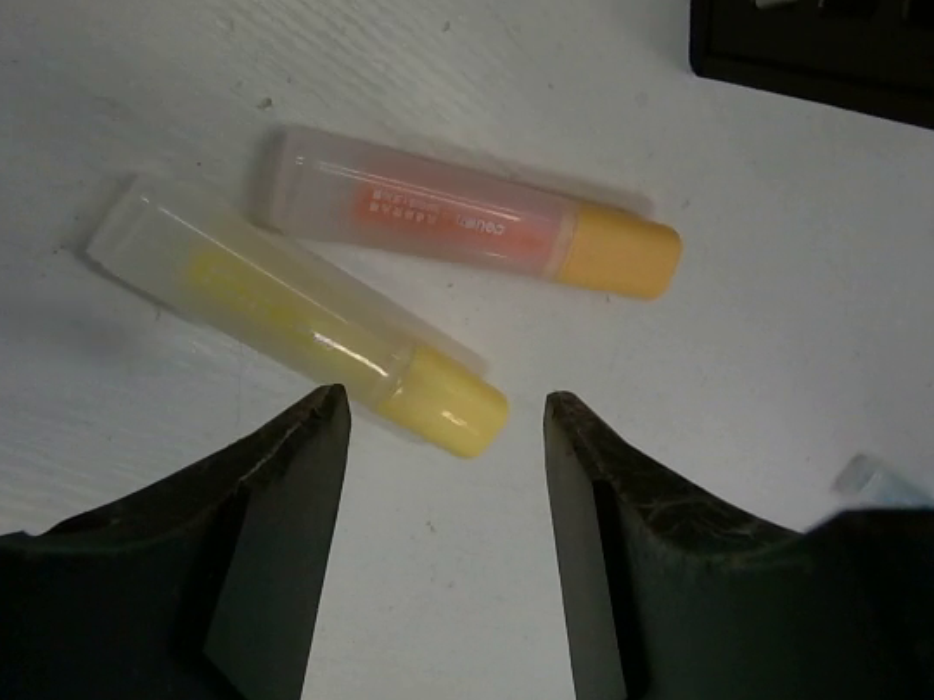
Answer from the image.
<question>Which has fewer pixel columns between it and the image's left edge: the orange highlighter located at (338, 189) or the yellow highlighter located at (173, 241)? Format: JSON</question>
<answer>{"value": "the yellow highlighter"}</answer>
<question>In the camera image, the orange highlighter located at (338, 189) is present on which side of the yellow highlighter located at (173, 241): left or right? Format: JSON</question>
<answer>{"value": "right"}</answer>
